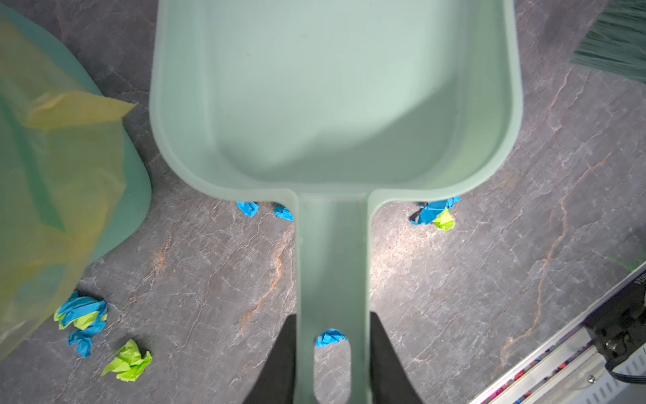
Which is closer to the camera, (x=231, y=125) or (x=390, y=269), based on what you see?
(x=231, y=125)

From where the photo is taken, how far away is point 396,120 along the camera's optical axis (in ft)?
0.37

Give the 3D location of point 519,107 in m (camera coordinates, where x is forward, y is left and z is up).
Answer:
(0.083, -0.070, 0.031)

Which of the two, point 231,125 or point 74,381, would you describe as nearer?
point 231,125

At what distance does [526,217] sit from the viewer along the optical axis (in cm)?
25.6

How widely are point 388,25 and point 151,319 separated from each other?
0.999 ft

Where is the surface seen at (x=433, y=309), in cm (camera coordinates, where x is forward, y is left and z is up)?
(25.7, -12.0, -11.7)

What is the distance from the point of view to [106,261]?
217mm

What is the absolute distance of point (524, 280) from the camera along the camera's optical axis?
0.27 metres

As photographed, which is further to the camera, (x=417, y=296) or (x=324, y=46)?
(x=417, y=296)

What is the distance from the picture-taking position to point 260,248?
22.9cm

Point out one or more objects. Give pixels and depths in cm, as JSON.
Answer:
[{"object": "pale green dustpan", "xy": [332, 88], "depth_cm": 11.5}]

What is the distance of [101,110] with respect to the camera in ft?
0.40

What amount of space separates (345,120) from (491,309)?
11.18 inches

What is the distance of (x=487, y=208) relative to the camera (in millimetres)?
250

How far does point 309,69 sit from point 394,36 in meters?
0.04

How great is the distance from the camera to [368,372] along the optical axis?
0.223ft

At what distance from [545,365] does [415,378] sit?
176 millimetres
